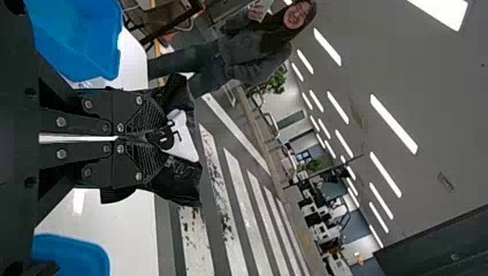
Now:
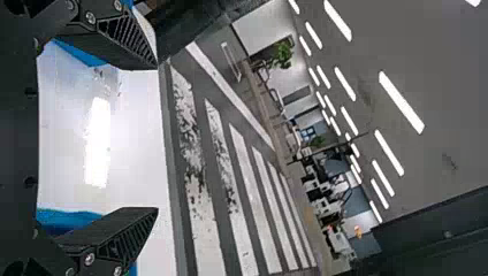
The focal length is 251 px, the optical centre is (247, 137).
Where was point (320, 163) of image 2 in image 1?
[317, 187]
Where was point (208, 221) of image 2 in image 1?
[202, 248]
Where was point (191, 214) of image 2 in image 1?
[184, 242]
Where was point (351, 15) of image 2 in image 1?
[340, 42]
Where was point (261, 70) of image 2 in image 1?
[255, 95]
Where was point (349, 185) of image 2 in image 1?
[347, 209]
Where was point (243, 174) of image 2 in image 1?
[238, 199]
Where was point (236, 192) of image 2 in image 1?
[232, 218]
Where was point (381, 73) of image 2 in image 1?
[372, 96]
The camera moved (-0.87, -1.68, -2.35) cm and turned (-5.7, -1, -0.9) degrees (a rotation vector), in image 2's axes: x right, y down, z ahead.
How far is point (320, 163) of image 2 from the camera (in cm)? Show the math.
In image 1: (317, 187)
Lens distortion: small
Corrected for the turn = (317, 187) rotated by (5.7, 1, 0.9) degrees = (320, 163)
Shift in x = 320 − 320 = 0 px, too small to triangulate
Depth ≈ 817.7 cm
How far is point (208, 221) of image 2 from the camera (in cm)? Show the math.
In image 1: (202, 248)
Lens distortion: small
Corrected for the turn = (202, 248) rotated by (5.7, 1, 0.9) degrees = (207, 218)
Shift in y = 218 − 221 = -3 px, too small to triangulate
Depth ≈ 217.9 cm
